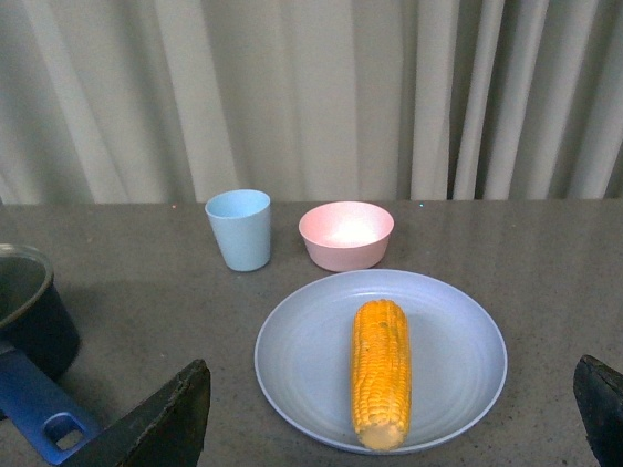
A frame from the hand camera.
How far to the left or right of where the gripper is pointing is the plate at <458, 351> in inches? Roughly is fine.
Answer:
right by 4 inches
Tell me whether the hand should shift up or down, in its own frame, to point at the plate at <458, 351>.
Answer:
down
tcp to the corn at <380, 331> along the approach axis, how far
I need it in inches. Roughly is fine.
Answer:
about 9 inches
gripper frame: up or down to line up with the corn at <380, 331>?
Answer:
down
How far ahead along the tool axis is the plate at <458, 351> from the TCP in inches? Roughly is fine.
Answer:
about 10 inches
